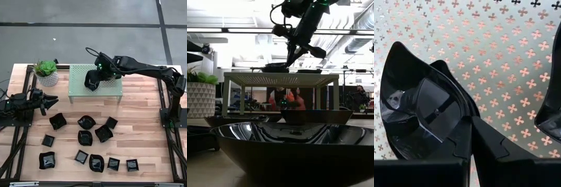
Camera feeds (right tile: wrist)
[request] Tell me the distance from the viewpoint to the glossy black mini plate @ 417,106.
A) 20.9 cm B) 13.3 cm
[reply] B
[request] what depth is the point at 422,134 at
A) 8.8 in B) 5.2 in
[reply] B
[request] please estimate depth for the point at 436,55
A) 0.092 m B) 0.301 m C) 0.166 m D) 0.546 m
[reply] C
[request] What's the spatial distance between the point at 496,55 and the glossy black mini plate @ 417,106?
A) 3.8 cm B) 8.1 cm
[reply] B
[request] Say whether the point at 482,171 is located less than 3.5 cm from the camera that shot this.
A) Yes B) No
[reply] B
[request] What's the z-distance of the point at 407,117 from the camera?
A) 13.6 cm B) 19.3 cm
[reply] A
